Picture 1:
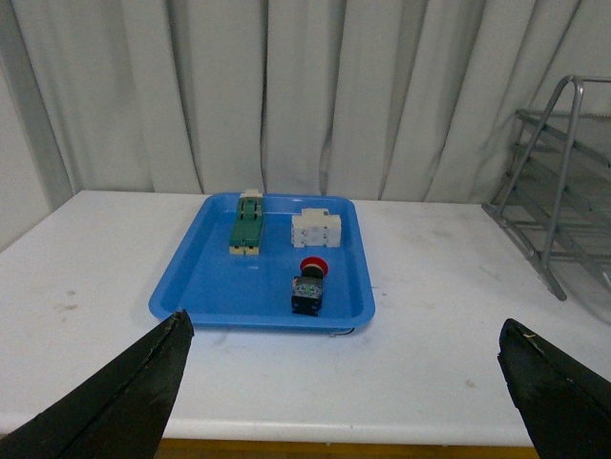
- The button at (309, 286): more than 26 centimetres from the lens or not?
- Yes
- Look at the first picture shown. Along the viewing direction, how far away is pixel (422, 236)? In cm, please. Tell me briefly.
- 64.7 centimetres, roughly.
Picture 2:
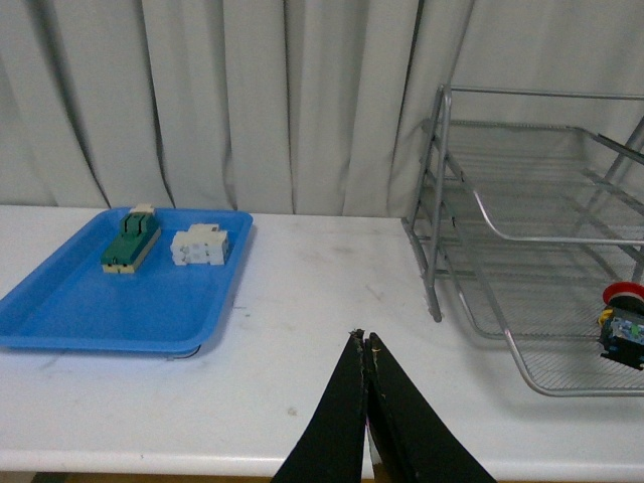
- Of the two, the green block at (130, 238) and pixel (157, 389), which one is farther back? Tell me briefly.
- Looks like the green block at (130, 238).
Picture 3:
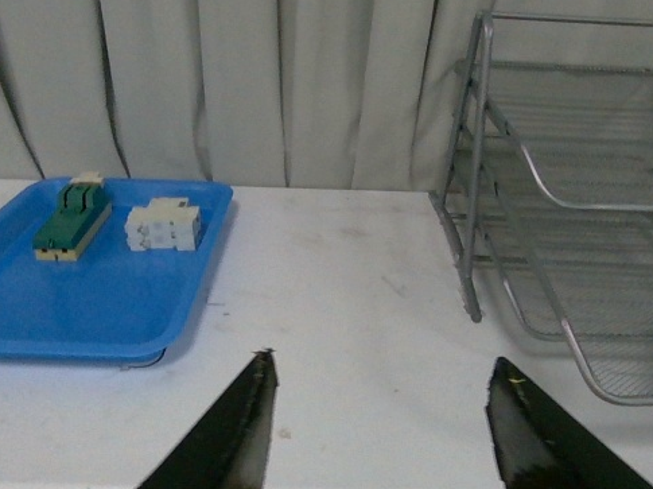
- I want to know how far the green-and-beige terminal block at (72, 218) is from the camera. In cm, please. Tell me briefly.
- Close to 61.8 centimetres.
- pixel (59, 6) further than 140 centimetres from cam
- No
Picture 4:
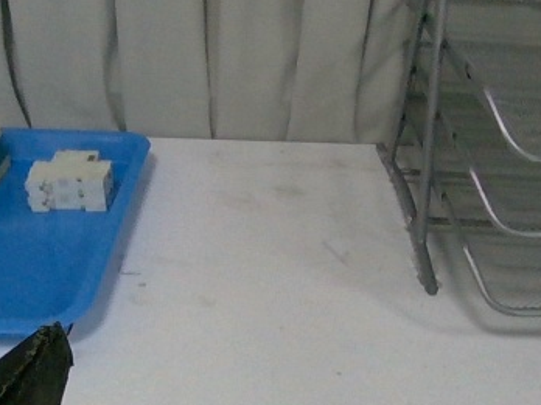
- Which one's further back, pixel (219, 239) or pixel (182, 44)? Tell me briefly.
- Pixel (182, 44) lies farther out.
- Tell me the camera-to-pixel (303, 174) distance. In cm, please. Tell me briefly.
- Maybe 69.9 centimetres.
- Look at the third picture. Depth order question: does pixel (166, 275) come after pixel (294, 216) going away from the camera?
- No
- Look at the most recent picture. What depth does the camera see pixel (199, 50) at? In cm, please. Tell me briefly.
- Its depth is about 68.1 centimetres.
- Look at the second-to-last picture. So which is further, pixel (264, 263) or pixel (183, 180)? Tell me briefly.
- Farther: pixel (183, 180)
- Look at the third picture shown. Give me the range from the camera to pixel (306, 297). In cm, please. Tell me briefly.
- Approximately 54.8 centimetres.
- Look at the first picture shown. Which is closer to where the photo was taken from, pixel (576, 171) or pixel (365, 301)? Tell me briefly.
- The closer one is pixel (365, 301).
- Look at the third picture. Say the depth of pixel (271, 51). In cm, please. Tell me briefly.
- Roughly 63.9 centimetres.
